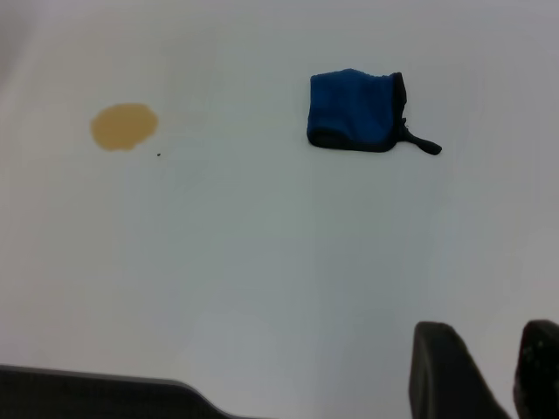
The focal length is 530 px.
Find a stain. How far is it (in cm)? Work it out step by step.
Position in the image: (123, 126)
Edges: (91, 128), (157, 125)
Size in pixels = √((157 − 91)² + (128 − 125)²) = 66 px
True size ≈ 7.6 cm
Distance from the camera = focal length × true size ÷ size in pixels = 530 × 7.6 ÷ 66 = 61.0 cm
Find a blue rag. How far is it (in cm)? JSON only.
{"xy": [355, 111], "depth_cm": 61.2}
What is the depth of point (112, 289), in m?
0.52
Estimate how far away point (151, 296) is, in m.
0.51
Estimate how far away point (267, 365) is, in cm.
47.8
